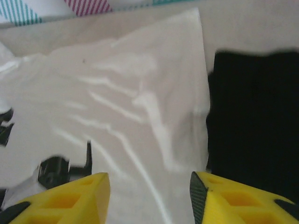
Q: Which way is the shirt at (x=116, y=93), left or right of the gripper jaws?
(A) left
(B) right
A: A
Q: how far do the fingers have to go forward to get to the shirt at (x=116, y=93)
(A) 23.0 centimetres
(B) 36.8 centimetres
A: A
